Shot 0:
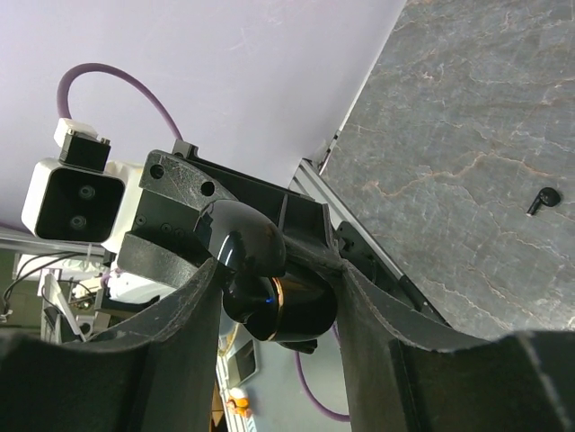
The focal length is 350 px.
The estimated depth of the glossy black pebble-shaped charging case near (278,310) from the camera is 10.7 cm.
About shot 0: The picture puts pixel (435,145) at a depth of 45.3 cm.
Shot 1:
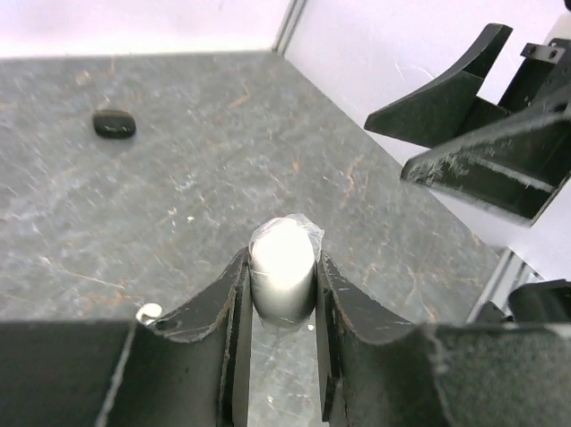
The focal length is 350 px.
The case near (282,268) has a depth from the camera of 12.3 cm.
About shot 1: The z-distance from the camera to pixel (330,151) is 68.8 cm.
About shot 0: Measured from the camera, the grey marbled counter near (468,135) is 41.3 cm away.
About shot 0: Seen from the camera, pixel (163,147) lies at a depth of 63.2 cm.
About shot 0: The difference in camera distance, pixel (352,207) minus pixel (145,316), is 48.6 cm.
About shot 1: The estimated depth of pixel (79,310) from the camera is 33.4 cm.
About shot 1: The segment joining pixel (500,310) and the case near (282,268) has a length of 58.5 cm.
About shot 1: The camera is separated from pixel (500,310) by 56.6 cm.
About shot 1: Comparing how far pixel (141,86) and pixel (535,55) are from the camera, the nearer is pixel (535,55).
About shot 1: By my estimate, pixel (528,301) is 42.5 cm from the camera.
